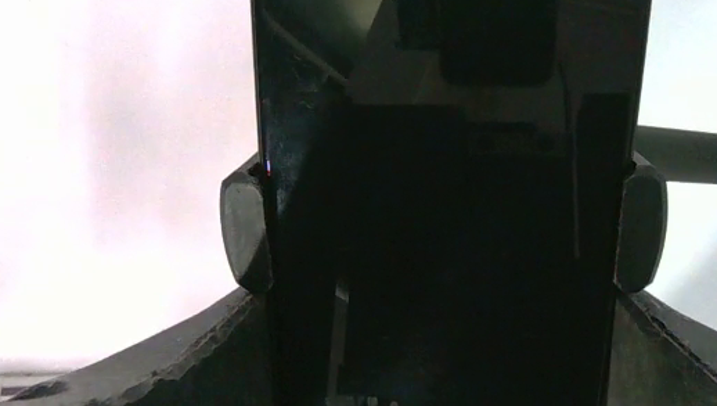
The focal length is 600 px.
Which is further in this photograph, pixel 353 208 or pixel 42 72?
pixel 42 72

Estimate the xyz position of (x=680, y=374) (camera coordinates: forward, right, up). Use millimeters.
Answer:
(80, 47, -25)

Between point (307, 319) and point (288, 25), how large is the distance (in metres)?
0.06

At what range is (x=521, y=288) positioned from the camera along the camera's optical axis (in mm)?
115

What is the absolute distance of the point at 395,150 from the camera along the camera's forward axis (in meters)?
0.11

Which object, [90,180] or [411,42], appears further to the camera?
[90,180]

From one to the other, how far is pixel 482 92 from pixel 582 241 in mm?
35

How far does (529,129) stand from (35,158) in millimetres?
403

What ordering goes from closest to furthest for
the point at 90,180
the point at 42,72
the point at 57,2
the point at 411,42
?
the point at 411,42
the point at 57,2
the point at 42,72
the point at 90,180

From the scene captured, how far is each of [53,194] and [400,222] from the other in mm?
401

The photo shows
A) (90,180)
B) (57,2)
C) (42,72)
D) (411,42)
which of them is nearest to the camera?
(411,42)

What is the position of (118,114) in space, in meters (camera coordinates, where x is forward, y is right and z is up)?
(0.413, -0.154, 0.058)

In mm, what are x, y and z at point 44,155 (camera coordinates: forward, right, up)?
(427, -206, 31)

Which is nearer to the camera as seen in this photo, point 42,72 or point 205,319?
point 205,319

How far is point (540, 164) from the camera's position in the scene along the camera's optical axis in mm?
108

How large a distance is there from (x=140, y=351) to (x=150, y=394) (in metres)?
0.02

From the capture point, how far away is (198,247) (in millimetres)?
508

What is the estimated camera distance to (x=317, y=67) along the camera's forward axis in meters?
0.11

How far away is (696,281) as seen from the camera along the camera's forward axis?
0.29 metres

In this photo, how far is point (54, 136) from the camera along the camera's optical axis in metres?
0.42

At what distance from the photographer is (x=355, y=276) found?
4.72 inches

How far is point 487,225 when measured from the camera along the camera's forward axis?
0.11 m

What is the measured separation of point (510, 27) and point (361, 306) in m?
0.06
